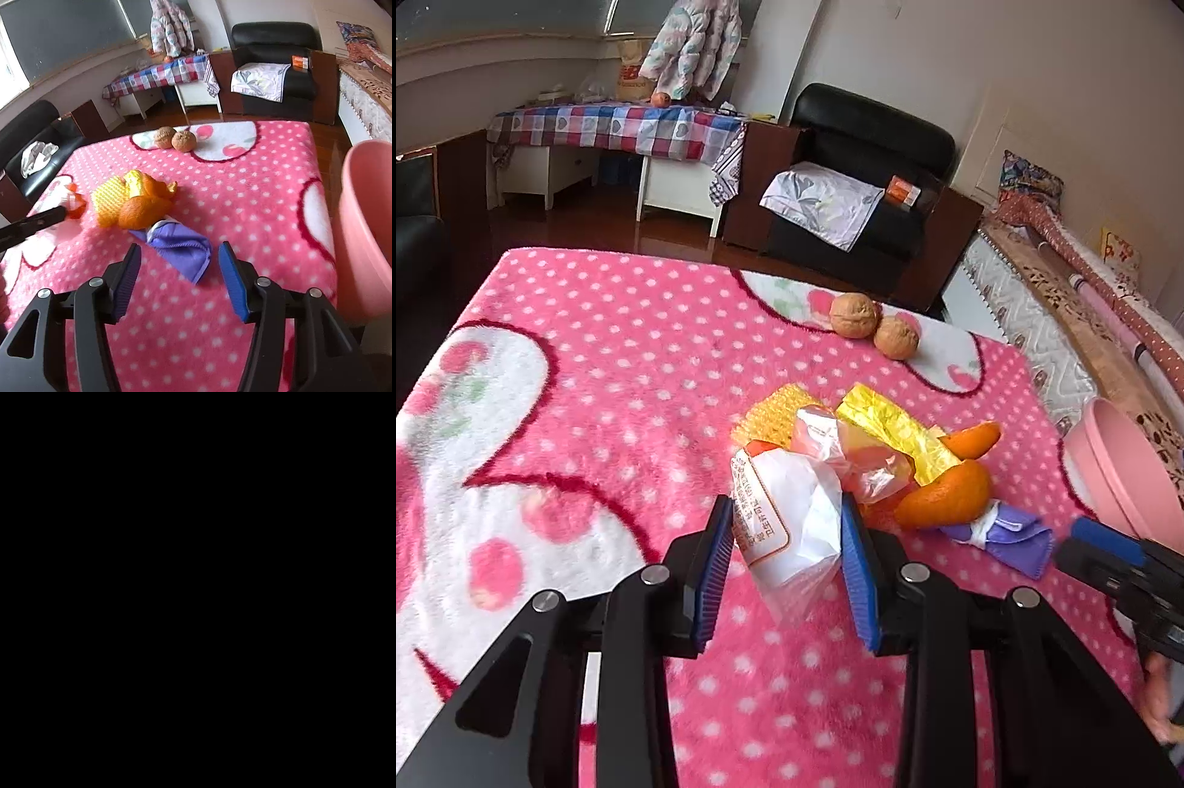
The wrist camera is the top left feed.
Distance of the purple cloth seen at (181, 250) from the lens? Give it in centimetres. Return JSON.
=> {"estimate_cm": 15.2}
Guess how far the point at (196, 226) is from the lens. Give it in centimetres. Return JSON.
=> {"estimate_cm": 18.7}
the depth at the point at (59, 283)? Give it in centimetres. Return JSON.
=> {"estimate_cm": 16.4}
